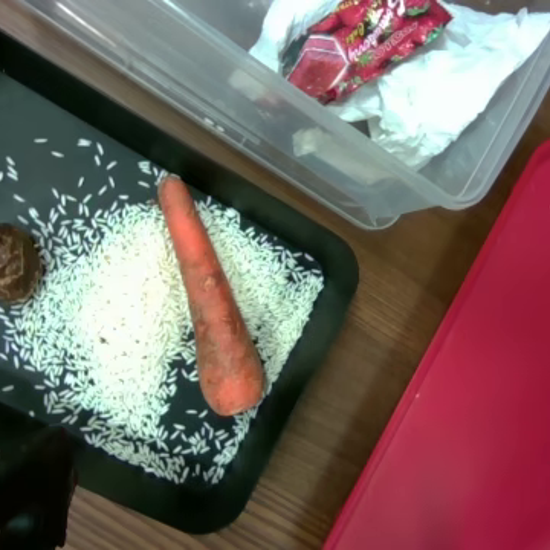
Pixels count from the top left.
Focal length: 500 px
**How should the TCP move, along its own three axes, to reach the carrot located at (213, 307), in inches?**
left: 2.4 inches; down: 2.7 inches; forward: 7.0 inches

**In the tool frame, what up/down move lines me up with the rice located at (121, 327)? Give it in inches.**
down: 3.4 inches

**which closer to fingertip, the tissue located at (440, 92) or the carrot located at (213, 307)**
the carrot

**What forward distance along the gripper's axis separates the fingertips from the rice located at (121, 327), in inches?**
about 7.1 inches

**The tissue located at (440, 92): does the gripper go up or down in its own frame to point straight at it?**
up

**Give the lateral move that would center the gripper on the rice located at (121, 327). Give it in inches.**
left: 4.6 inches

